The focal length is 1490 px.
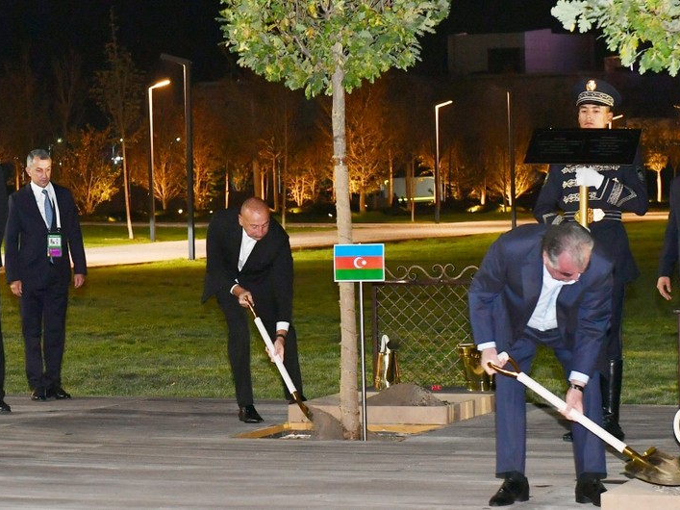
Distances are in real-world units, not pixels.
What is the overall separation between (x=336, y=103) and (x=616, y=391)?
2.61 m

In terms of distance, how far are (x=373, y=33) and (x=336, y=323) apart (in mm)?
10138

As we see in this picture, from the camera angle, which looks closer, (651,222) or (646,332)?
(646,332)

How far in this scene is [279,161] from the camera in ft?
252

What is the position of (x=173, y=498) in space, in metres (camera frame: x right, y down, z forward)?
(-0.82, 1.20, 7.35)

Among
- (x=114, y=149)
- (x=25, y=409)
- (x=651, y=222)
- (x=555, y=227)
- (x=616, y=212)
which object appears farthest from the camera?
(x=114, y=149)

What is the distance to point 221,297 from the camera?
10598 millimetres

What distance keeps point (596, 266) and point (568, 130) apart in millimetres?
1897

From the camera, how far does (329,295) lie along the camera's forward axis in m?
24.2

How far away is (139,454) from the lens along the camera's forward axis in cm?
892

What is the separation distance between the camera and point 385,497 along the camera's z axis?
726 cm

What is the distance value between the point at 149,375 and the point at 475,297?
24.8 feet

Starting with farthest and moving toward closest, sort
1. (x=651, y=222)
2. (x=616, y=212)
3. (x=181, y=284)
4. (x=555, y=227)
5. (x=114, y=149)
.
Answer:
1. (x=114, y=149)
2. (x=651, y=222)
3. (x=181, y=284)
4. (x=616, y=212)
5. (x=555, y=227)

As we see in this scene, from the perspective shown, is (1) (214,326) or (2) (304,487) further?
(1) (214,326)

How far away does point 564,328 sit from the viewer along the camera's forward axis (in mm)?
7131

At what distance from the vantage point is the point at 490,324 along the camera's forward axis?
7.21 metres

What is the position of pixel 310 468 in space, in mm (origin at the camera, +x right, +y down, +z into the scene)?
(-164, 1173, 8229)

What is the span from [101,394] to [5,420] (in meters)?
2.29

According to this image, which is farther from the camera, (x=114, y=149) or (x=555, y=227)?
(x=114, y=149)

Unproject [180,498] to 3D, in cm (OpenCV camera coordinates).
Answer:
(-78, 120, 734)

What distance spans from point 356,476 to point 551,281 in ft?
5.29

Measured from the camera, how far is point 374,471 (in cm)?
804

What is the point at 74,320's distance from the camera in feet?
67.1
